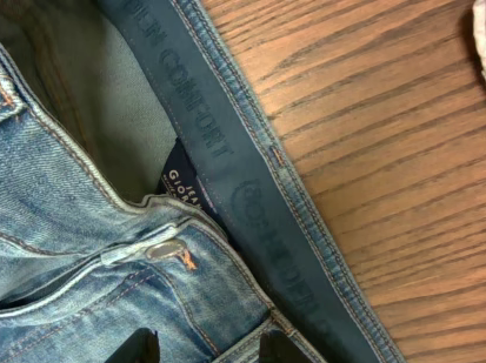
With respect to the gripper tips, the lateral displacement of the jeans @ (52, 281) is 0.076 m to the left.
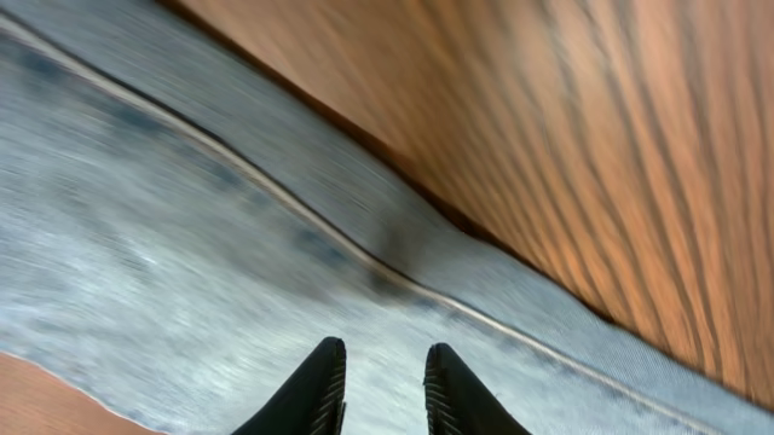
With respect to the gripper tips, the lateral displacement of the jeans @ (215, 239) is 0.049 m to the left.
